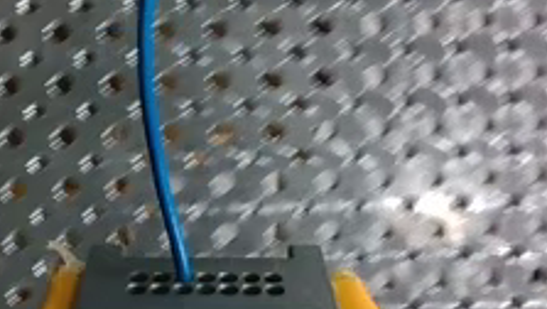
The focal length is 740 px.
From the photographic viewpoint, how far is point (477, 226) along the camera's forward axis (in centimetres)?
29.2

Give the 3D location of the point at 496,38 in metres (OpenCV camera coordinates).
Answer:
(0.084, -0.044, 0.293)

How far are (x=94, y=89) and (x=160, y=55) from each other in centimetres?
2.8

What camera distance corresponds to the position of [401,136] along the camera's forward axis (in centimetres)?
28.8

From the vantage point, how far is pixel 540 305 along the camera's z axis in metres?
0.294

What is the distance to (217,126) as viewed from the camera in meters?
0.281

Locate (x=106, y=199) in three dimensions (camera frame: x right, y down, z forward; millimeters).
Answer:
(-63, 17, 275)

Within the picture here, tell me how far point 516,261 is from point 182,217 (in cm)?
12.9

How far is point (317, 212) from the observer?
28.5 centimetres

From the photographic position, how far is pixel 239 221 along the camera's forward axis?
28.1 cm

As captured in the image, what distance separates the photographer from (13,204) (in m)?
0.271

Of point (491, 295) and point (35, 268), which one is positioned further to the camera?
point (491, 295)

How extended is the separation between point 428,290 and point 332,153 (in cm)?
6.4

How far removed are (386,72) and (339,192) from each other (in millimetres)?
49

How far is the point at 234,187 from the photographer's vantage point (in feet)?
0.922

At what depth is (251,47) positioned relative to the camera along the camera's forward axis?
28.2cm

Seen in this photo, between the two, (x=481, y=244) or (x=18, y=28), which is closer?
(x=18, y=28)

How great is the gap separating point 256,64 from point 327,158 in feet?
0.146

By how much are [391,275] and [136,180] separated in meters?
0.104

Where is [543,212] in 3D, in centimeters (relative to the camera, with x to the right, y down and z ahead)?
(10.2, 2.2, 29.5)
